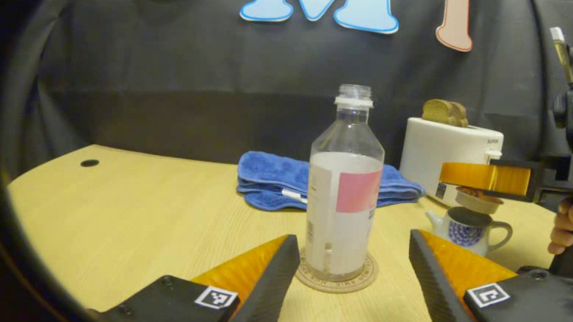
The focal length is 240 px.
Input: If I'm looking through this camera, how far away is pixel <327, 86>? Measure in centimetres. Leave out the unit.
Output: 49.0
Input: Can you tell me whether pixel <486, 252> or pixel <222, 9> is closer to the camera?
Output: pixel <486, 252>
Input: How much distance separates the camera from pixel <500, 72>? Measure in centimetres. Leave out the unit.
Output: 43.3
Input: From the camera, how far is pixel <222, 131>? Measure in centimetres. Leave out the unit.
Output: 54.0
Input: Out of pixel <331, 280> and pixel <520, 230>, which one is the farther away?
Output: pixel <520, 230>
